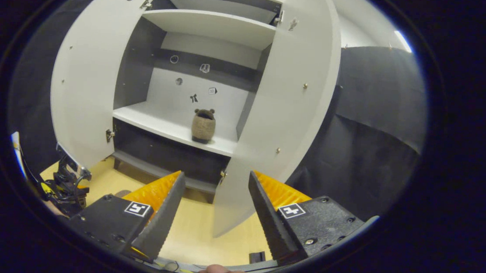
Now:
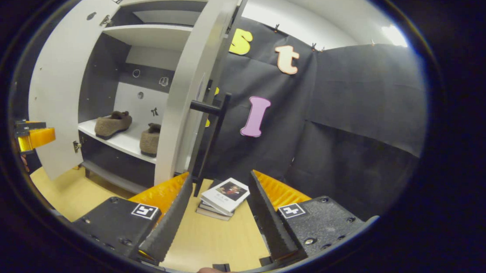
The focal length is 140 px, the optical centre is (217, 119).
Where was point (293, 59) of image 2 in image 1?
hidden
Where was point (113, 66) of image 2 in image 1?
[148, 51]
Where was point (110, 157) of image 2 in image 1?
[146, 146]
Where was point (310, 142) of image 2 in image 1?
[334, 134]
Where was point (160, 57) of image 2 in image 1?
[201, 44]
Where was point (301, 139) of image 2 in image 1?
[325, 131]
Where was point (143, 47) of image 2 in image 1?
[181, 33]
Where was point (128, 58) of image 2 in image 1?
[164, 43]
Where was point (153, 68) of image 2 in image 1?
[194, 54]
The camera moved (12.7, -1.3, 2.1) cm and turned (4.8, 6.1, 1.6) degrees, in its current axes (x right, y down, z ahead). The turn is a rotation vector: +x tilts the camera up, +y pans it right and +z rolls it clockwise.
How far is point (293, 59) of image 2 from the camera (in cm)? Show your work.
In image 1: hidden, so can't triangulate
Depth by eye ~ 81.2 cm
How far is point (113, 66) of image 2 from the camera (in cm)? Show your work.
In image 1: (148, 51)
Lens distortion: too large to triangulate
Depth by eye ~ 49.9 cm
